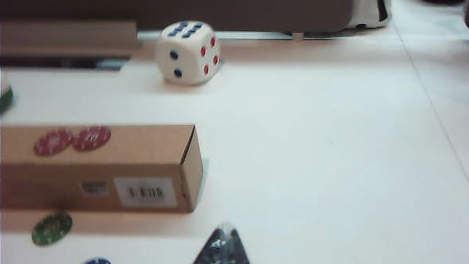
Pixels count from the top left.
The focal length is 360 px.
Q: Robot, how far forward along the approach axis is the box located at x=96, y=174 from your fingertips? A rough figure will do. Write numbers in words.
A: Twenty centimetres.
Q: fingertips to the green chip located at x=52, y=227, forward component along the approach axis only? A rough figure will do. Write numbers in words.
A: Eighteen centimetres.
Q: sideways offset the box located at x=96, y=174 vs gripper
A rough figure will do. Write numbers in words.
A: Sixteen centimetres to the left.
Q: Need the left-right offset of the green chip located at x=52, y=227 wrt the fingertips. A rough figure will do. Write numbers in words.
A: Twenty-one centimetres to the left.
